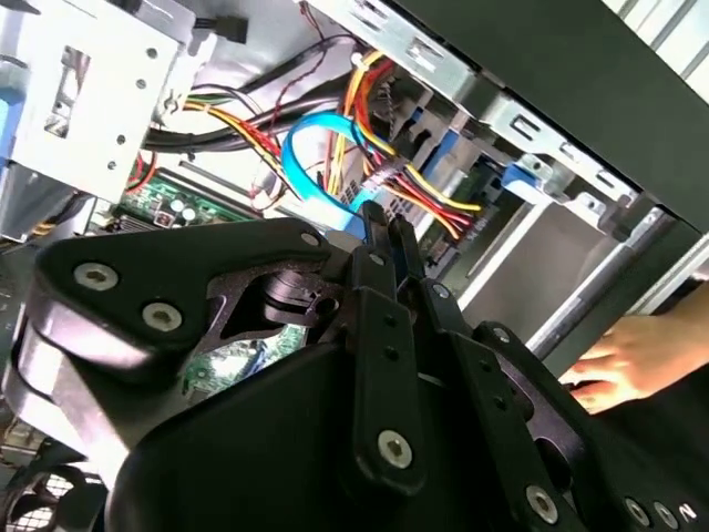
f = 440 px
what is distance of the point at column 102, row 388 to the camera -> 2.6 in, roughly.
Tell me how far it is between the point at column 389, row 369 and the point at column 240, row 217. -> ~10.4 in
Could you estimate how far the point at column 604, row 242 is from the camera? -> It's about 8.2 in away.
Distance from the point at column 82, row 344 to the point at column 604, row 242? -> Roughly 8.5 in.
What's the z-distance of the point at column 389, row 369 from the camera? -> Maybe 3.2 in.
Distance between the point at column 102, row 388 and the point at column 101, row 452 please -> Just about 0.4 in.
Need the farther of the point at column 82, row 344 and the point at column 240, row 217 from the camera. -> My answer is the point at column 240, row 217.
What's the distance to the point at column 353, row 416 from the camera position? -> It's roughly 2.7 in from the lens.
